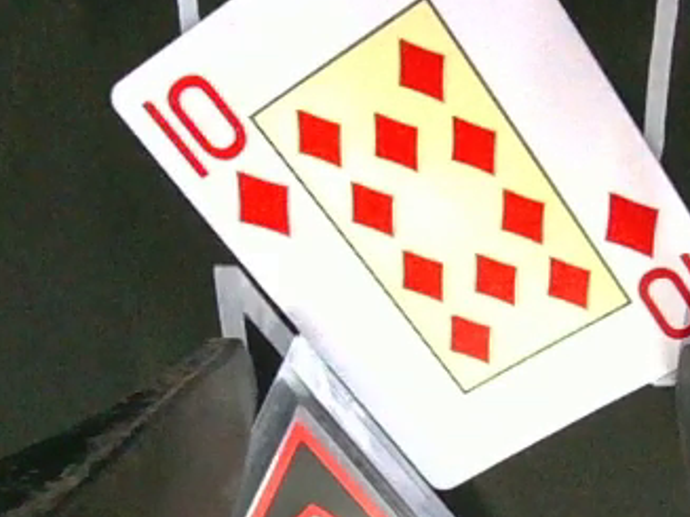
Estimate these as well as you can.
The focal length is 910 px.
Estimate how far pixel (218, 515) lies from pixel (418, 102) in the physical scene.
About 0.065 meters.
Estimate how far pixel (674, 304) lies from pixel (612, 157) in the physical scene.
About 0.027 meters.
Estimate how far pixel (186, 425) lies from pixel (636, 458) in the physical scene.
About 0.082 meters.
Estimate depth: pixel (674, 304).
Roughly 0.141 meters from the viewpoint.
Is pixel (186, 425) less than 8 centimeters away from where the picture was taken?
Nope.
